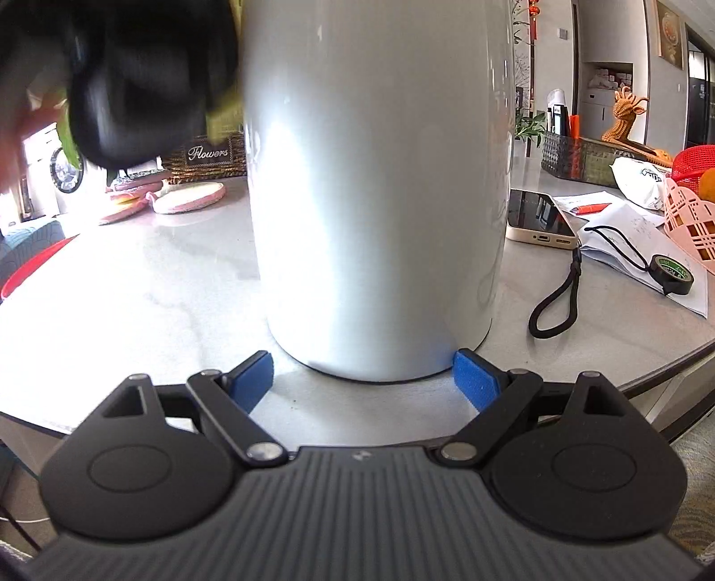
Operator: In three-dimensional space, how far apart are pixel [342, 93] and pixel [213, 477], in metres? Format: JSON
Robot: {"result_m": 0.102}
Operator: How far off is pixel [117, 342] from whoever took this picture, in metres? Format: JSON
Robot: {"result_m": 0.179}
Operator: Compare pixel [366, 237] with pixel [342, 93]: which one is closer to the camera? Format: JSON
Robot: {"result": "pixel [342, 93]"}
